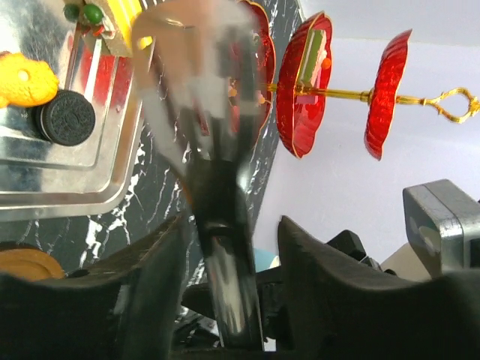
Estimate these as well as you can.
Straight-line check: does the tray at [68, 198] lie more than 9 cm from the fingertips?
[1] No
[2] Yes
2
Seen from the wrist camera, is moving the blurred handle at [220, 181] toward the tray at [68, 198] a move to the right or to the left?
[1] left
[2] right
1
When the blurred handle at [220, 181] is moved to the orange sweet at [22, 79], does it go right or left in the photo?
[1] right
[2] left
2
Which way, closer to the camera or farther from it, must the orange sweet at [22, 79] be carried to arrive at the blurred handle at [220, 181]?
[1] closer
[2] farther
1
